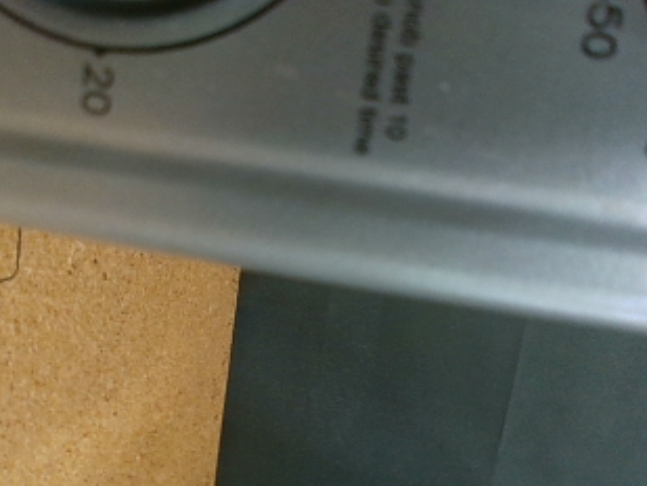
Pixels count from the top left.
distance camera the point at (x=105, y=283)
1: 18.1 centimetres
2: 11.5 centimetres
3: 28.4 centimetres
3
distance camera the point at (x=1, y=346)
1: 90.2 centimetres
2: 22.5 centimetres
3: 45.1 centimetres
4: 11.2 centimetres
2
distance camera the point at (x=1, y=430)
1: 23.3 centimetres
2: 11.9 centimetres
1
distance camera the point at (x=250, y=415)
1: 72.3 centimetres
2: 47.3 centimetres
3: 110.5 centimetres
4: 31.0 centimetres
2
distance camera the point at (x=394, y=325)
1: 5.1 centimetres
2: 21.1 centimetres
3: 42.9 centimetres
4: 10.4 centimetres
3
distance camera the point at (x=57, y=308)
1: 14.4 centimetres
2: 25.2 centimetres
2
